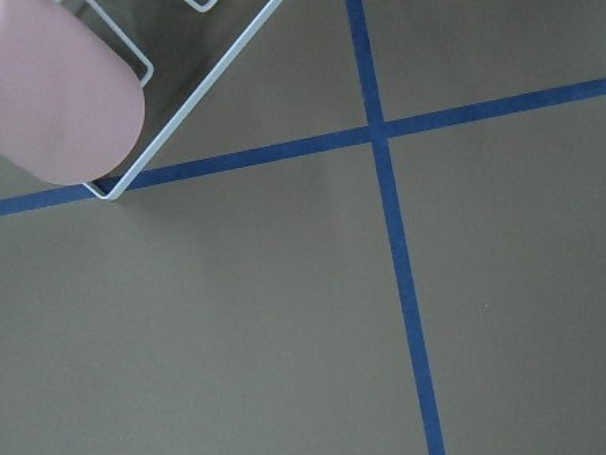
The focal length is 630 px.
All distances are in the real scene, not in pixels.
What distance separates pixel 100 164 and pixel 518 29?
255 millimetres

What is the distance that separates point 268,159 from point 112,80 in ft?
0.373

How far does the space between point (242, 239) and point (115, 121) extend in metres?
0.114

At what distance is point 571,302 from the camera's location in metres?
0.380

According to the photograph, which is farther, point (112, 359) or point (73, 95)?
point (112, 359)

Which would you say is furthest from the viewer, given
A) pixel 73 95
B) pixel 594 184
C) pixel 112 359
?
pixel 112 359

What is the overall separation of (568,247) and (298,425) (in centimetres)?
20.1

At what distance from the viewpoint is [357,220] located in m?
0.391

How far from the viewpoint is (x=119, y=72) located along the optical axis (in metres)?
0.322

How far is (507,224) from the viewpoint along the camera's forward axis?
0.383m

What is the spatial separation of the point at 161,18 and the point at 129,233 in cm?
13.7

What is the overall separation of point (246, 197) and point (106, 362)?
0.466 feet

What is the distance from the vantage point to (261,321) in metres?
0.397

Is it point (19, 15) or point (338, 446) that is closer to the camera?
point (19, 15)

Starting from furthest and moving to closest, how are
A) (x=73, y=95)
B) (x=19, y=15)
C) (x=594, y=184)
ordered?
(x=594, y=184), (x=73, y=95), (x=19, y=15)

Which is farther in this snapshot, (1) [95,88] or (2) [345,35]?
(2) [345,35]

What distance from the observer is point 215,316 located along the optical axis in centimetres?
40.0

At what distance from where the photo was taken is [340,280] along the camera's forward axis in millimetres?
392

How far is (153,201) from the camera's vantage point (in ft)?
1.321

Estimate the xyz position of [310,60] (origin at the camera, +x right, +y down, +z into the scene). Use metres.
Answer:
(0.005, -0.103, 0.393)

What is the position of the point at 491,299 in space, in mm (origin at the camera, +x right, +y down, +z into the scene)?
(116, 45, 384)

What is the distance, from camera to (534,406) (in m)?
0.382

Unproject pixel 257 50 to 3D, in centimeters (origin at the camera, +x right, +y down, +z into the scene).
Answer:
(-2.8, -11.0, 39.6)
